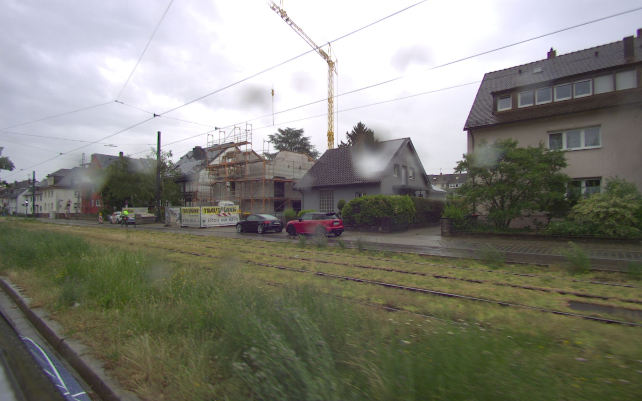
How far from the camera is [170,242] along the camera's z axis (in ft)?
54.4

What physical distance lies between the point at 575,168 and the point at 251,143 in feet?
93.7

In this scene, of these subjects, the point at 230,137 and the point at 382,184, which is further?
the point at 230,137

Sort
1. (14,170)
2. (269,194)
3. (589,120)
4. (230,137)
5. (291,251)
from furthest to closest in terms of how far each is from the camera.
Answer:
(230,137), (269,194), (14,170), (589,120), (291,251)

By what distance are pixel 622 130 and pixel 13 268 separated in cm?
2548

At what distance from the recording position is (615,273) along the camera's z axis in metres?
7.42

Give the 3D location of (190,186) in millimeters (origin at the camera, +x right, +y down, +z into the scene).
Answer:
(-17707, -1771, 47114)

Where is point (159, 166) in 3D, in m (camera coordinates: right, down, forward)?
(-19.50, -3.95, 41.64)

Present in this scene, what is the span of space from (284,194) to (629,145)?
116 feet

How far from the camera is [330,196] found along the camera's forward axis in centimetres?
3073

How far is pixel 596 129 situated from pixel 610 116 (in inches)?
36.3

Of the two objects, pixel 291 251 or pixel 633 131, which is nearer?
pixel 291 251

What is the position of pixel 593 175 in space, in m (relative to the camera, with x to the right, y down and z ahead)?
(15.32, -1.27, 18.44)

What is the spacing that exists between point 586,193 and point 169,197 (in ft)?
136

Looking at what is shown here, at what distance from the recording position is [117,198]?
56.9 metres

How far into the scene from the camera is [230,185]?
45.7 m

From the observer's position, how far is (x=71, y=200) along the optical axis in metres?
74.6

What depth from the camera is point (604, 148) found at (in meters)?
18.0

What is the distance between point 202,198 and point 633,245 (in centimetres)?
4334

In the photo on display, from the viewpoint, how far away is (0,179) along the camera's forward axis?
2308cm

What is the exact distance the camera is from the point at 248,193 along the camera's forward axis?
39.1 meters

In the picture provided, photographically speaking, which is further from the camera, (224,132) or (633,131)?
(224,132)

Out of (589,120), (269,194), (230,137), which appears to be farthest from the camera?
(230,137)
